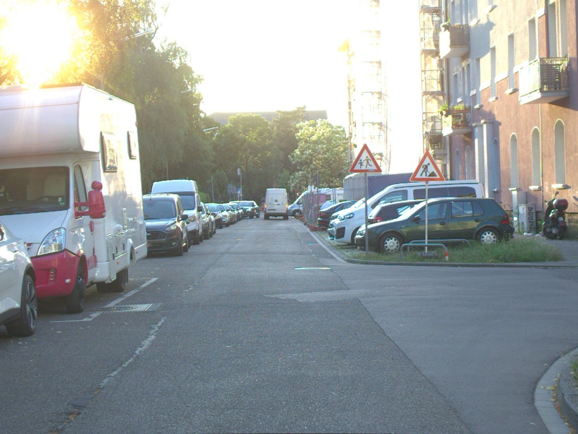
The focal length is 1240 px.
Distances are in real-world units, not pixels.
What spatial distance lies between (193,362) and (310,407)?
2.90m

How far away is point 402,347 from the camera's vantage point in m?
12.8

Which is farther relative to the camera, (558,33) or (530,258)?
(558,33)

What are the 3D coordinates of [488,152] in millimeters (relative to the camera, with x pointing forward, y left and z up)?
(50731, -8192, 2612)

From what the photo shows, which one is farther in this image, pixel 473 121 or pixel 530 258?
pixel 473 121

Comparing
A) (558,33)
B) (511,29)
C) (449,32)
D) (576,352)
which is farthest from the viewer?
(449,32)

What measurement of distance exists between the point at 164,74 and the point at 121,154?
59.4m

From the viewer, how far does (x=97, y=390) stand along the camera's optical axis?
33.8 ft

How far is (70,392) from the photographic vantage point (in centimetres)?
1020

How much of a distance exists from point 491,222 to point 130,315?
16.9 metres

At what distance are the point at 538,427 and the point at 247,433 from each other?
1953 millimetres

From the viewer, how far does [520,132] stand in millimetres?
45271

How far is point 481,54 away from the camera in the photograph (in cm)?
5381

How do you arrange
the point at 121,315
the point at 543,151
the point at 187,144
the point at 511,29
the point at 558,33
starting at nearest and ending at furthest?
the point at 121,315 < the point at 558,33 < the point at 543,151 < the point at 511,29 < the point at 187,144

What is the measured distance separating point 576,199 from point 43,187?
21869 millimetres

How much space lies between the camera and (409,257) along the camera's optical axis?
3001 cm

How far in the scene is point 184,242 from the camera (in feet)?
114

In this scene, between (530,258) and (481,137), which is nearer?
(530,258)

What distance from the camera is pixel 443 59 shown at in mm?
63181

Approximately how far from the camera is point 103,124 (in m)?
17.8

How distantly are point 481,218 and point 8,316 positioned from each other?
68.4 ft

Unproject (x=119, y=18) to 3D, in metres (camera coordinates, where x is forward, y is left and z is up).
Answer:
(33.01, 4.52, 5.26)

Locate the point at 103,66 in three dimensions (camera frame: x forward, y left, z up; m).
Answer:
(32.24, 4.83, 3.89)
